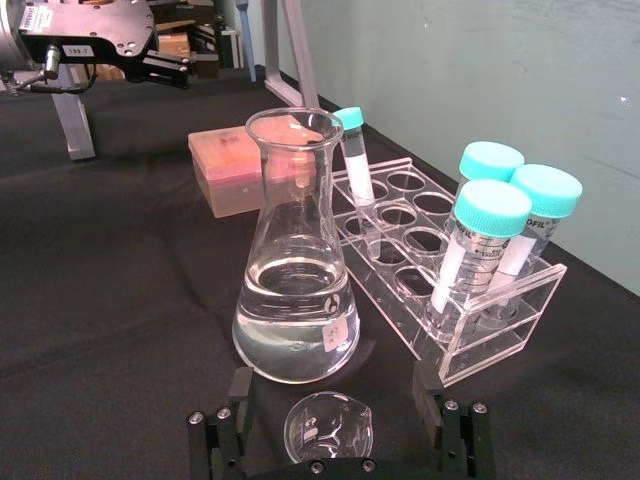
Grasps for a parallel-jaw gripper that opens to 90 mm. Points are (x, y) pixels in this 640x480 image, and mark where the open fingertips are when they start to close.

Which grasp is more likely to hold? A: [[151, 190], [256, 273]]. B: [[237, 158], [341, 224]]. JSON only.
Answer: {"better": "B", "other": "misses"}

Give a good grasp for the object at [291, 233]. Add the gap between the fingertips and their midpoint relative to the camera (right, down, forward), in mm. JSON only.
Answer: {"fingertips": [[224, 197], [363, 199]], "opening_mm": 65, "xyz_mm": [-11, -20, 186]}

